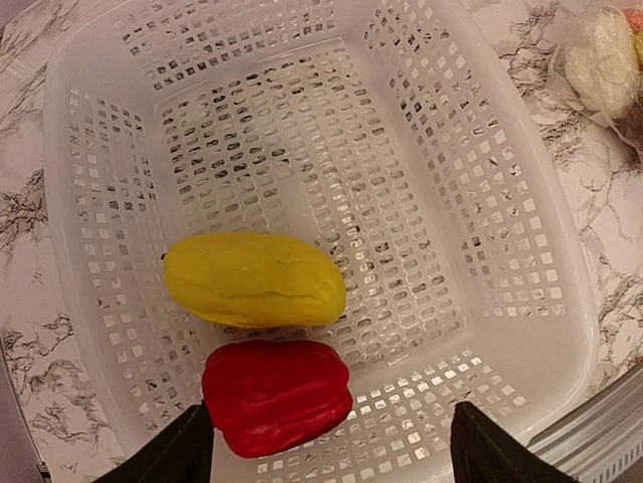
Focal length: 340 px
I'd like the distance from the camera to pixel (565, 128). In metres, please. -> 0.266 metres
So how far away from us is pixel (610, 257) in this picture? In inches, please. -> 10.0 inches
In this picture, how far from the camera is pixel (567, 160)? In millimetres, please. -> 262 millimetres
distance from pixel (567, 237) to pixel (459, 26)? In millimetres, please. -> 134 millimetres
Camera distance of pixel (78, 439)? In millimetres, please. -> 234 millimetres
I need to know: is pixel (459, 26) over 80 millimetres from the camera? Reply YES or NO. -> YES
